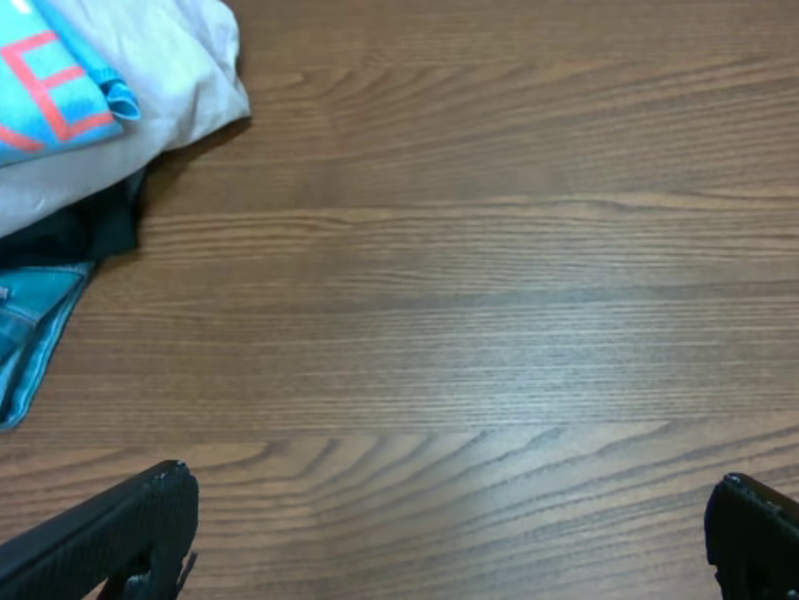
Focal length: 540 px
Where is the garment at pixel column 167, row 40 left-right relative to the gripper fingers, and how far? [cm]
19.0 left
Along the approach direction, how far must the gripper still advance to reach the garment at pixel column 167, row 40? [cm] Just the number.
32.1
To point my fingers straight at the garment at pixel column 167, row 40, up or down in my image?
up
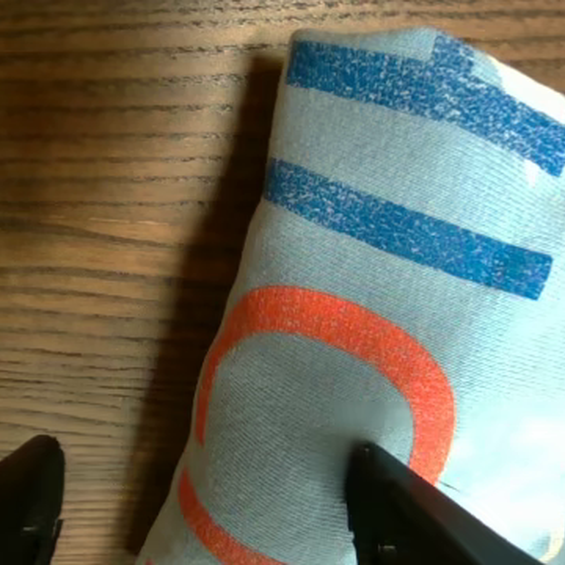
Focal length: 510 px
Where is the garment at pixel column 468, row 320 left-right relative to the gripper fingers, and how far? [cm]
4.9 right
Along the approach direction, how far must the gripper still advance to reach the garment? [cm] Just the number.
1.2
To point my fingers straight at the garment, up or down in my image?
up
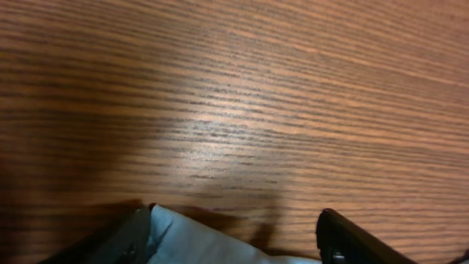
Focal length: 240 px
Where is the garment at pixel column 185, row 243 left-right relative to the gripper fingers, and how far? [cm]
2.0 left
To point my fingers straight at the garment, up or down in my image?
down
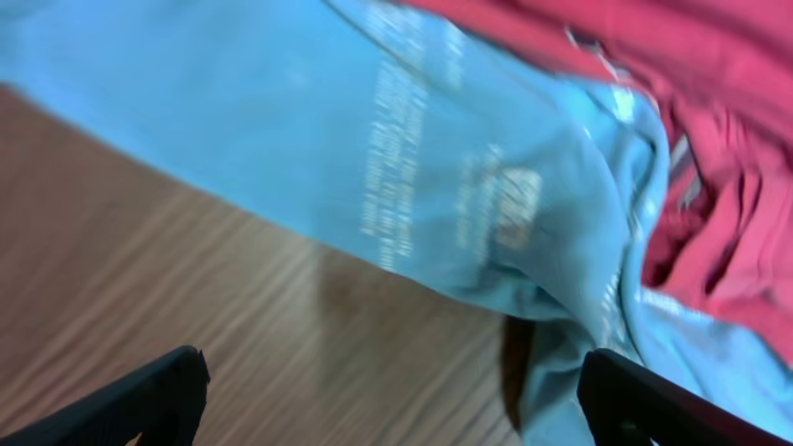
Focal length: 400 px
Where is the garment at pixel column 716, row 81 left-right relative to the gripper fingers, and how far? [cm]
16.7 right
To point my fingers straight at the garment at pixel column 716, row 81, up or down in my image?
up
